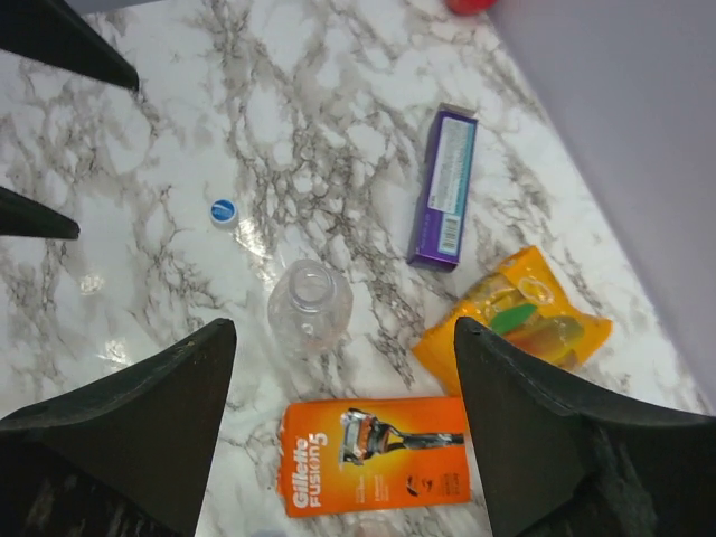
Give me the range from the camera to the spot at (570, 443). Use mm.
around 67 millimeters

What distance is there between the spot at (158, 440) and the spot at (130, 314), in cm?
around 39.2 centimeters

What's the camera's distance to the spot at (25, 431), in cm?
around 6.1 centimeters

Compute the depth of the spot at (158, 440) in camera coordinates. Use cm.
around 9.4 centimeters

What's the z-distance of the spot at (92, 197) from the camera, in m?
around 0.463 meters

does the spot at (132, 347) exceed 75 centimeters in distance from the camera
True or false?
false

